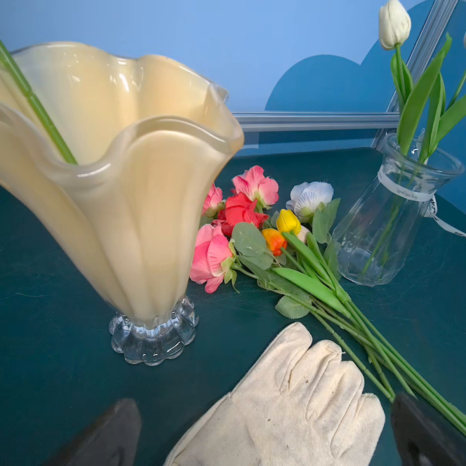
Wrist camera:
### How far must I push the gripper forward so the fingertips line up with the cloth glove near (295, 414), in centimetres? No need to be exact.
9 cm

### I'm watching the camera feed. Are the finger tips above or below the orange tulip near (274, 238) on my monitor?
below

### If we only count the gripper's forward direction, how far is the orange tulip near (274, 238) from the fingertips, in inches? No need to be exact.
11 in

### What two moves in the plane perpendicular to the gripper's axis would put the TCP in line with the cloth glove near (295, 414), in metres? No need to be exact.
0.03 m right, 0.16 m down

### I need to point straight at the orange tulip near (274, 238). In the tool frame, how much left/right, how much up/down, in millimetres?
12 mm right, 64 mm down

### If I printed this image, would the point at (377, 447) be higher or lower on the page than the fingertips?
lower

